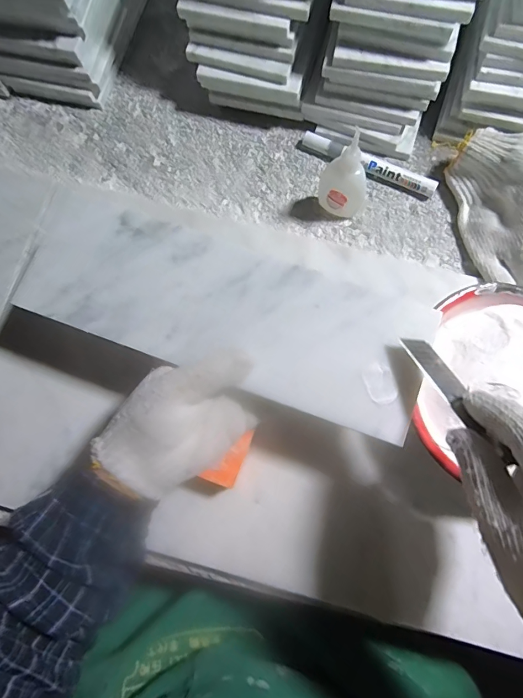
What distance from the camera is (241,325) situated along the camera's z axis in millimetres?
301

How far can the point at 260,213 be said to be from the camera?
41.7 cm

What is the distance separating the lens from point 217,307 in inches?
12.07

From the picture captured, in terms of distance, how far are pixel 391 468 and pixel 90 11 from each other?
50.7 cm

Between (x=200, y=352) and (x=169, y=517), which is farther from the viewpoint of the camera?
(x=169, y=517)

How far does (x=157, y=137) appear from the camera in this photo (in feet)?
1.444

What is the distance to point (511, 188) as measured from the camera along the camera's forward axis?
1.178 ft

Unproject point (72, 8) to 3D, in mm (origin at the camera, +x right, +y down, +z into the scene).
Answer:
(-169, -305, 375)

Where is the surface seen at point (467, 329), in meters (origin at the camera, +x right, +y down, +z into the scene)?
(0.172, -0.016, 0.336)

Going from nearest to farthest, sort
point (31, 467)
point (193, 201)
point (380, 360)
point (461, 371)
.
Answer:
point (380, 360) < point (461, 371) < point (31, 467) < point (193, 201)

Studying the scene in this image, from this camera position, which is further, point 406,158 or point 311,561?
point 406,158

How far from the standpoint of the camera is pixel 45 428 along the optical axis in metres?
0.363

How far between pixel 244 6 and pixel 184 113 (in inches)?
4.67

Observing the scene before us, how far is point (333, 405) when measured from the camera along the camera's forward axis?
28.6 centimetres

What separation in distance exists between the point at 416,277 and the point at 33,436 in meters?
0.372

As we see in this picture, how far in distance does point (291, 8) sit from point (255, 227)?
18.7 cm

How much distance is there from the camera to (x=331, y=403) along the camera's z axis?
11.28 inches

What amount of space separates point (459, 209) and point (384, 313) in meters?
0.183

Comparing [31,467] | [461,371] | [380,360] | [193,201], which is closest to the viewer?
[380,360]

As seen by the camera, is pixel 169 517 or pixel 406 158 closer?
pixel 169 517

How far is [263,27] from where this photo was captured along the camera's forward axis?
1.202 feet

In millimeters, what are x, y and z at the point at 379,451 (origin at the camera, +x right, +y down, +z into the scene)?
(99, 86, 341)
